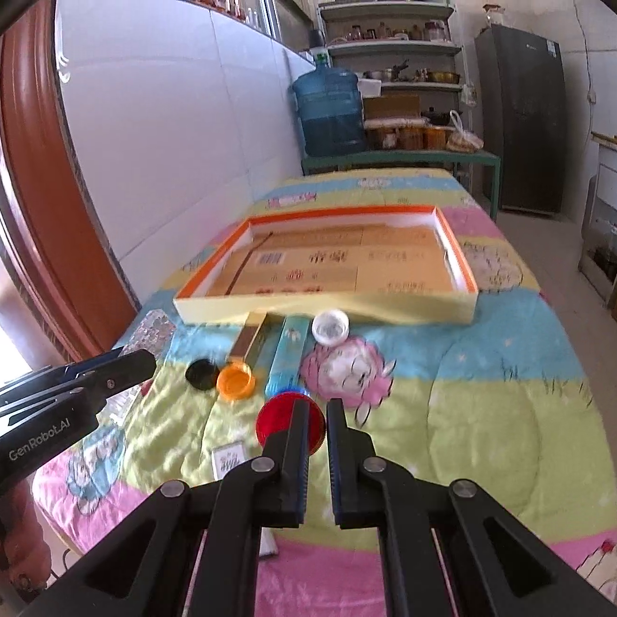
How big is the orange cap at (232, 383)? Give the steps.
Real size ≈ 3.1 cm
Opposite edges: (218, 391), (252, 373)
Size in pixels = √((252 - 218)² + (391 - 373)²) = 38 px
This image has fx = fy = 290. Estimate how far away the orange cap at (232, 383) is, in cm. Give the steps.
Distance = focal length × real size / size in pixels = 290 × 3.1 / 38 = 23.7 cm
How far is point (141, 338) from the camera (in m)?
0.162
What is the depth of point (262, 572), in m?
0.120
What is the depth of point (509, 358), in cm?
20.3
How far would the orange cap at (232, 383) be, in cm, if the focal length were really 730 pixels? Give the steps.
Distance = focal length × real size / size in pixels = 730 × 3.1 / 38 = 59.6 cm
